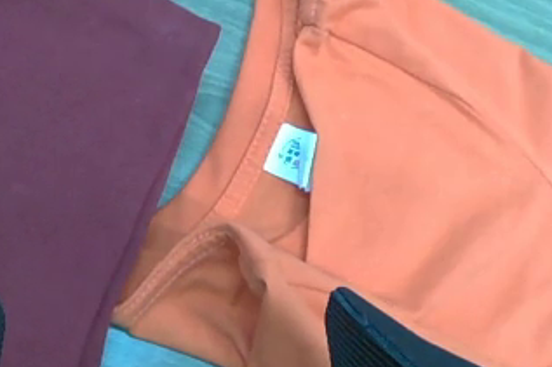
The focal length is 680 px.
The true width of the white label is 2 cm.
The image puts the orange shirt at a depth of 34 cm.
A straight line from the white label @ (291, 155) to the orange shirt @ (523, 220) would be 12 cm long.
